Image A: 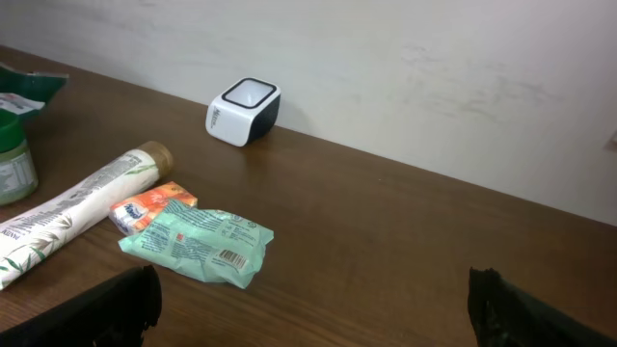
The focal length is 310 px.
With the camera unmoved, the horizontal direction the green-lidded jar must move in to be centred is right.
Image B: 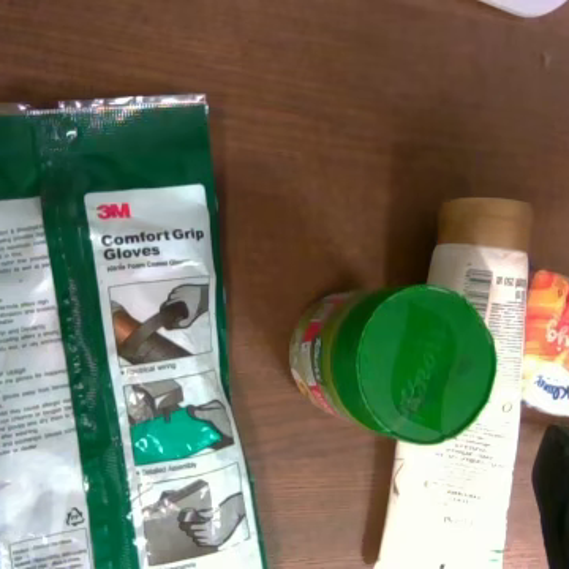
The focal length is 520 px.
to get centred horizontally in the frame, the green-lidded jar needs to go left.
